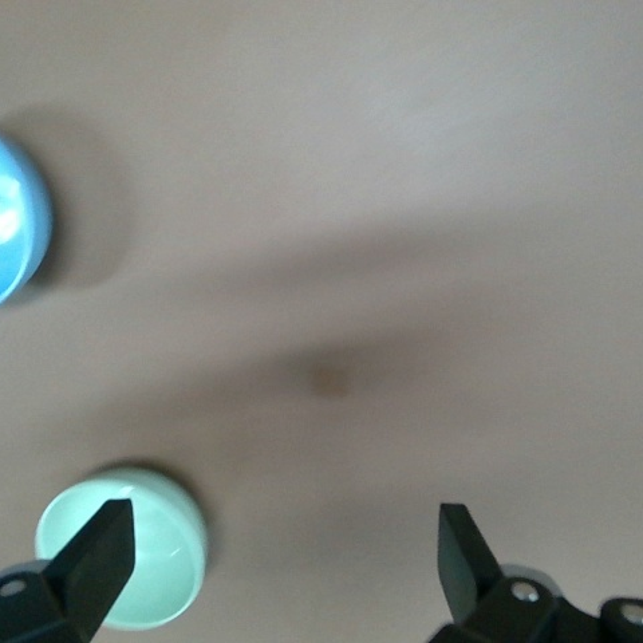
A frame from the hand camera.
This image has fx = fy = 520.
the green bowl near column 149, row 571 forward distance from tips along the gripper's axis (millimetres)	241
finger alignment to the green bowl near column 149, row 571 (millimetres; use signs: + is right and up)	-131, -172
